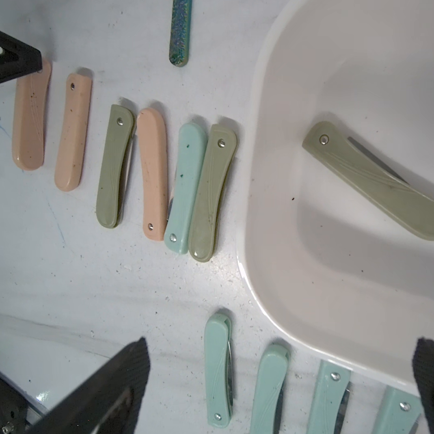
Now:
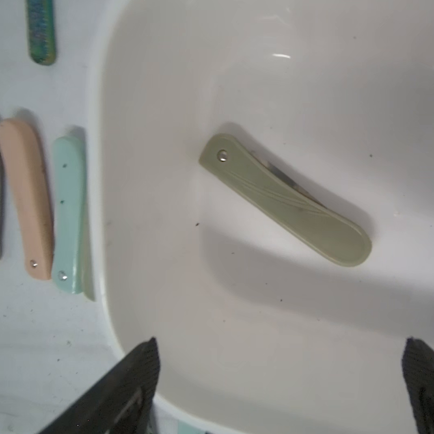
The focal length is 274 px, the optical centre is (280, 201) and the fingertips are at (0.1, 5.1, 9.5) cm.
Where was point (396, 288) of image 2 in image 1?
out of view
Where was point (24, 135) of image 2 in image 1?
[158, 121]
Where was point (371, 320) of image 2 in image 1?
out of view
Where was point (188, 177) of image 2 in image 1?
[292, 156]
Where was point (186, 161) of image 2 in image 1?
[292, 143]
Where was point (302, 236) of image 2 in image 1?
[390, 211]
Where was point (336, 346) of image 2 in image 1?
[416, 313]
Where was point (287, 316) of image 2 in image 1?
[369, 284]
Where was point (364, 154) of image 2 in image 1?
out of view
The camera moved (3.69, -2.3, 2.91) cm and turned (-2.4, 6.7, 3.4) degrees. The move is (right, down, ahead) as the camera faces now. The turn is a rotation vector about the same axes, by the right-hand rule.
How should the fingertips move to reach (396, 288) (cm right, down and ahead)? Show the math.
In image 1: out of view, so can't triangulate
Estimated depth ≈ 15.4 cm
Right of the camera ≈ 6.6 cm
Down from the camera ≈ 4.6 cm
From the fingertips = (right, down, depth) - fingertips = (6.6, 4.6, 15.4) - (0.1, 5.1, 9.5) = (6.5, -0.5, 5.9) cm
Between the fingers? no
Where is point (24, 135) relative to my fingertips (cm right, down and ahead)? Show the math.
In image 1: (158, 121)
Lens distortion: small
Corrected for the turn = (158, 121) rotated by (2.4, -6.7, -3.4) degrees = (110, 112)
Parallax in x = 110 - 24 = 86 px
Pixels from centre = 110 - 280 = -170 px
Depth = (focal length · move right - pixels from centre · move ahead) / parallax = (274 · 3.69 - (-170) · 2.91) / 86 = (1011.06 - (-494.7)) / 86 = 1505.76 / 86 = 17.5 cm
Right of the camera ≈ -16.4 cm
Down from the camera ≈ -3.9 cm
From the fingertips = (right, down, depth) - fingertips = (-16.4, -3.9, 17.5) - (0.1, 5.1, 9.5) = (-16.5, -9.0, 8.0) cm
Between the fingers? no
